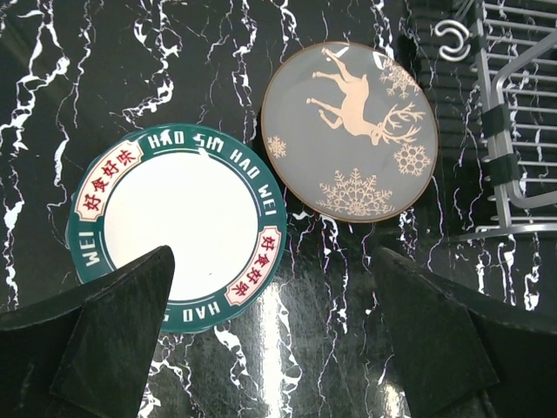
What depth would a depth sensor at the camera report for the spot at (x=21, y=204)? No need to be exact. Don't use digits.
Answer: thirteen inches
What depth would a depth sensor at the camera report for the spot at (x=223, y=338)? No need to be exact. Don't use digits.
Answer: fourteen inches
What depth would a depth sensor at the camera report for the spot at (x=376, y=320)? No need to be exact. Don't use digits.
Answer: fifteen inches
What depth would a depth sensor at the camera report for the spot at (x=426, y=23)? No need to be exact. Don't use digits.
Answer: eighteen inches
